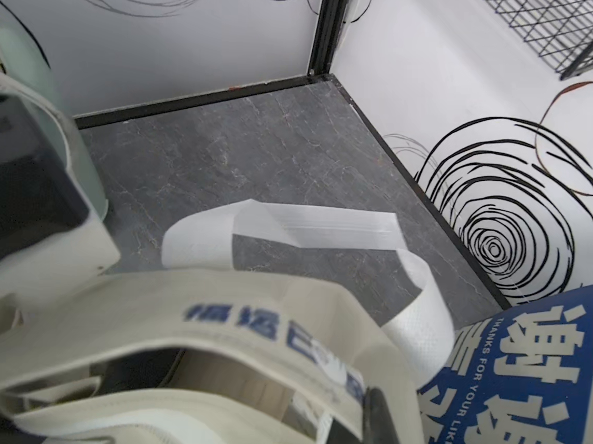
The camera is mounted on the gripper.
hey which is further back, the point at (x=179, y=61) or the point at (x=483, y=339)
the point at (x=179, y=61)
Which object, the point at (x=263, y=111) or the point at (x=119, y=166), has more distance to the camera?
the point at (x=263, y=111)
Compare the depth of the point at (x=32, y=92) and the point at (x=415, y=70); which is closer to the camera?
the point at (x=32, y=92)
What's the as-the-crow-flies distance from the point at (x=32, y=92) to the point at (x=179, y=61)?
298 mm
